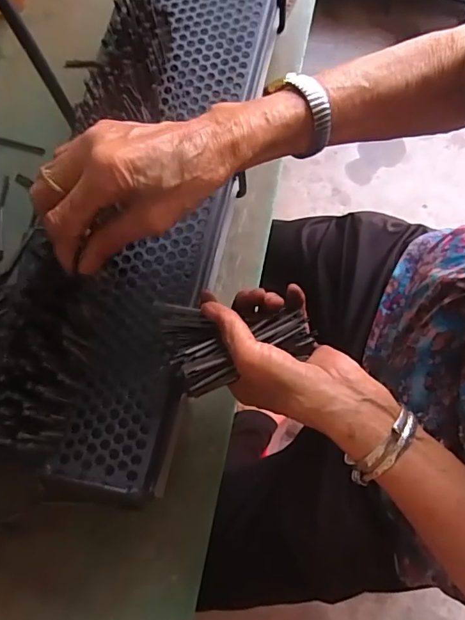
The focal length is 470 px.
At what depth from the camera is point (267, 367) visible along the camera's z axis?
30.8 centimetres

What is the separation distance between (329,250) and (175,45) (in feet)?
0.88

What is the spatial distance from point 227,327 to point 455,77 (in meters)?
0.25

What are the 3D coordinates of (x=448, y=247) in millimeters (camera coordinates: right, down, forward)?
(218, -60, 464)

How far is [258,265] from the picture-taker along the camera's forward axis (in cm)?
49.0

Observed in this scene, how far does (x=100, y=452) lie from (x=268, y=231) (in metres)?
0.28

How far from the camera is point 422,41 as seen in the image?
363 mm

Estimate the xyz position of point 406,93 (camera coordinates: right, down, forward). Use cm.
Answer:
(13.3, -16.2, 36.1)

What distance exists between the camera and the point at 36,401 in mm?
346

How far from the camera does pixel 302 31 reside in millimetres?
579

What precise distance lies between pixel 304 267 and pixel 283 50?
0.25 metres

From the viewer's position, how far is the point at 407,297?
0.49 meters

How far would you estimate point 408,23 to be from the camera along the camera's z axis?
1423mm

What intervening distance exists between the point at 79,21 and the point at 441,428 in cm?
63.0

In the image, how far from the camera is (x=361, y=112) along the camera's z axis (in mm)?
358

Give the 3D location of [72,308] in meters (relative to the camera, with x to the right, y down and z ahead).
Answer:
(-0.125, 0.002, 0.377)

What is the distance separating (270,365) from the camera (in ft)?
1.01
